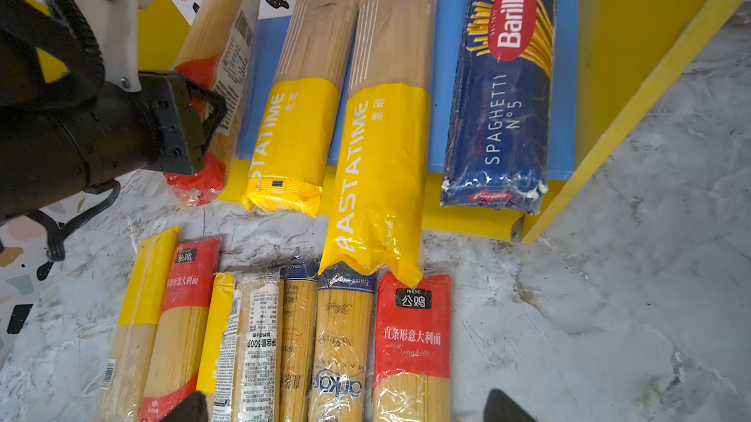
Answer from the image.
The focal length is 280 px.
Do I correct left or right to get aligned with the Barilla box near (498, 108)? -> Right
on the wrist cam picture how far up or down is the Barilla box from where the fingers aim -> 7.8 cm up
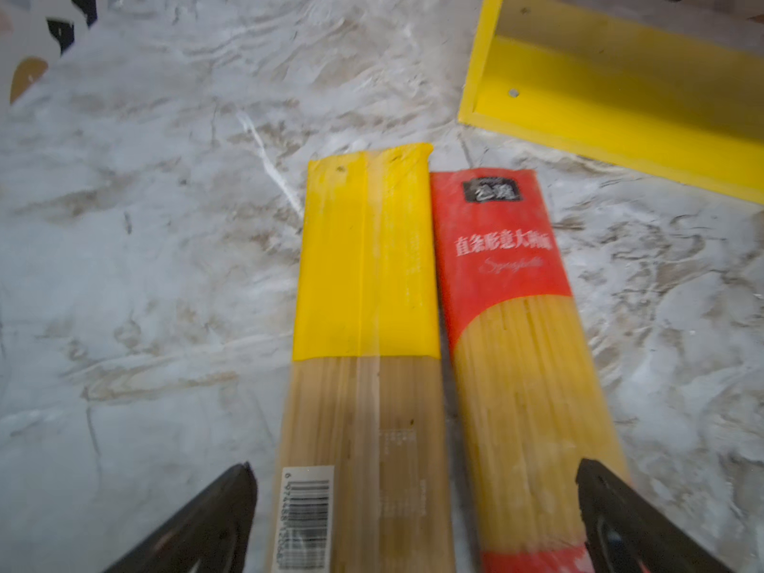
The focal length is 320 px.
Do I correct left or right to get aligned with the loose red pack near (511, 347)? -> Right
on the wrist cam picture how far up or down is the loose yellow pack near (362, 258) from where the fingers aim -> 2.5 cm up
